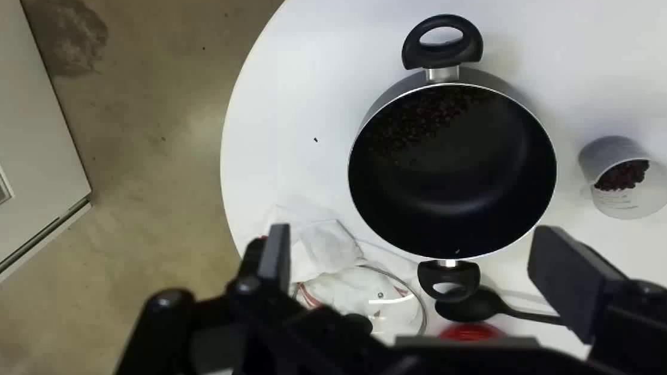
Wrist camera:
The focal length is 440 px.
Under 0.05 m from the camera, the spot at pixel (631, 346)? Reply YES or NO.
NO.
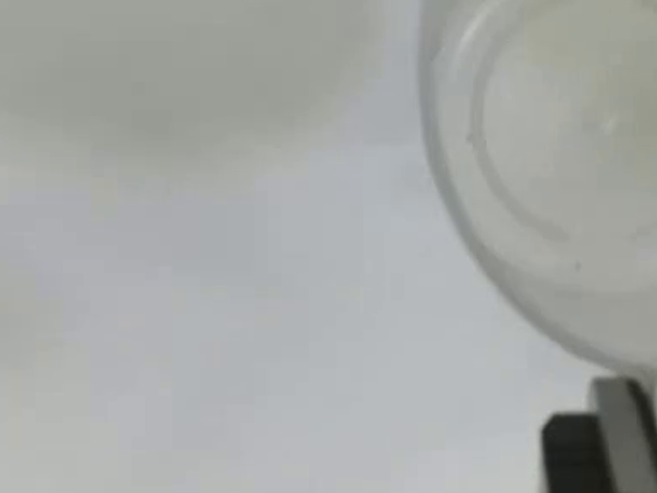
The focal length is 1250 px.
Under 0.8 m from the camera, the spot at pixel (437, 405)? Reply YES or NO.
YES.
